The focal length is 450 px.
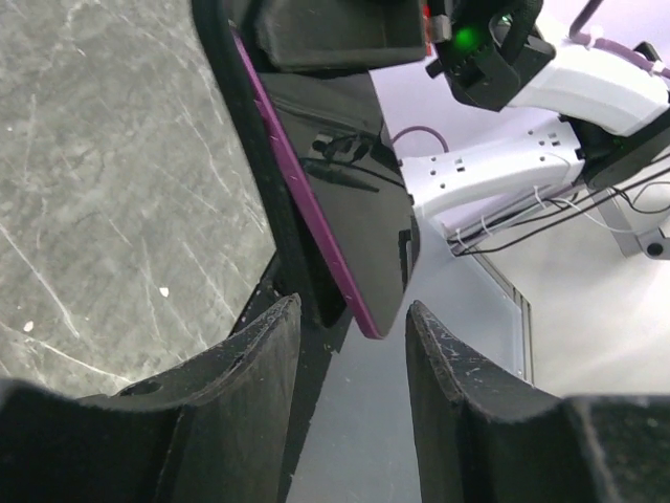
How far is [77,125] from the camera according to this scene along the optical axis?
0.44 m

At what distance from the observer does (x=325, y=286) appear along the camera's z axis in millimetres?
185

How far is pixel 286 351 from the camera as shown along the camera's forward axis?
0.12 meters

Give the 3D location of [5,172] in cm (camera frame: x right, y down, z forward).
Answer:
(-26.0, -6.3, 37.8)

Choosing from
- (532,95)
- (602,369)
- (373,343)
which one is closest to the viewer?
(532,95)

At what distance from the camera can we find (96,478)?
0.04m

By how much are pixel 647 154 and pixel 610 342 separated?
3.206 ft

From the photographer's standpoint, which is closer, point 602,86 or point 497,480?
point 497,480

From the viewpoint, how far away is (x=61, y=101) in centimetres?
43.8

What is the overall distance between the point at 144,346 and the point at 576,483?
1.328 feet

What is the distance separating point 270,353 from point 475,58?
249mm

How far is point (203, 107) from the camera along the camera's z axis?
22.04 inches

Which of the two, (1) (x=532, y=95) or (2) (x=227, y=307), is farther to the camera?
(2) (x=227, y=307)

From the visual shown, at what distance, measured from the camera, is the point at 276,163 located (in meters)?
0.15

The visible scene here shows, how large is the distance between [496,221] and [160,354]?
0.61 m

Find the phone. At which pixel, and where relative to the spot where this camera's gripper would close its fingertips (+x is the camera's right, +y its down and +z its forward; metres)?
(332,188), offset (-0.007, -0.041, 0.013)

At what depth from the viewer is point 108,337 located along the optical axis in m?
0.37

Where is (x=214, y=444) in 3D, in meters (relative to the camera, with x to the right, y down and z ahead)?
(-0.017, 0.028, 0.066)
